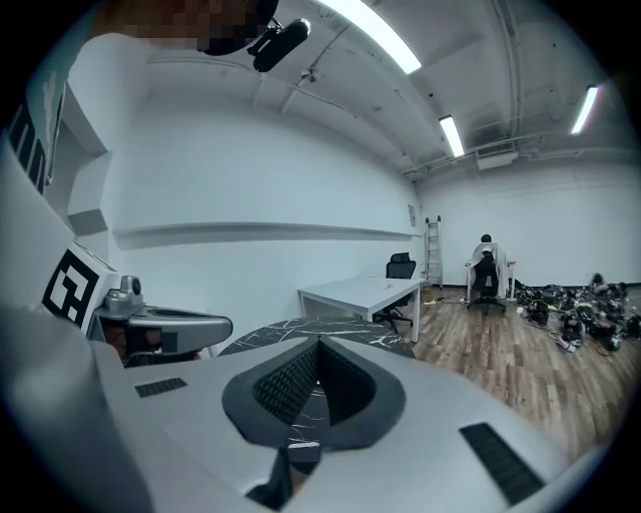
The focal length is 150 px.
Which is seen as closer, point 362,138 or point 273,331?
point 273,331

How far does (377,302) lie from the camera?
0.992m

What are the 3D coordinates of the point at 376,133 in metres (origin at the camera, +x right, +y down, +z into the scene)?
(0.893, -2.075, 2.029)

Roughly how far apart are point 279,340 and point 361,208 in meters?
2.055

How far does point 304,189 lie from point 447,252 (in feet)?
12.167

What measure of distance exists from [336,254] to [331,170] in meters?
1.147

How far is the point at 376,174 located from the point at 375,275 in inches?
71.91

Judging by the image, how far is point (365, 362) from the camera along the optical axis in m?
0.071

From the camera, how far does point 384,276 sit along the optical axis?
2.636 metres

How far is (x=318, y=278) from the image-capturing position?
5.976 feet

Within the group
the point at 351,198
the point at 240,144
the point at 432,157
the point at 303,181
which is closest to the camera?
the point at 240,144

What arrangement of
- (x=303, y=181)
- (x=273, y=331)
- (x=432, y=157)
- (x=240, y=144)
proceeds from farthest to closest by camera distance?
1. (x=432, y=157)
2. (x=303, y=181)
3. (x=240, y=144)
4. (x=273, y=331)

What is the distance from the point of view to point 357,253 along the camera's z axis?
7.308 feet

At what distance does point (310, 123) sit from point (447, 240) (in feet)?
12.677

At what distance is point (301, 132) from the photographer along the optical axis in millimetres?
1626

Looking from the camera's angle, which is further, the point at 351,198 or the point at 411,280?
the point at 351,198

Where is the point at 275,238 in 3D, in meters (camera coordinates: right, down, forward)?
(-0.485, -0.195, 1.521)

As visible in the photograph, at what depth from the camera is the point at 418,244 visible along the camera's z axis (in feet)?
11.382

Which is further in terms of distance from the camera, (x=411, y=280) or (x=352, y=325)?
(x=411, y=280)

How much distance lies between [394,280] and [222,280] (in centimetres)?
178.3

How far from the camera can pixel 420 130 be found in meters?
1.931

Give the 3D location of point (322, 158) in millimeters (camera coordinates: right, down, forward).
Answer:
(-8, -1312, 1791)

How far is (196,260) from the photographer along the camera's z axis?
107.8 cm
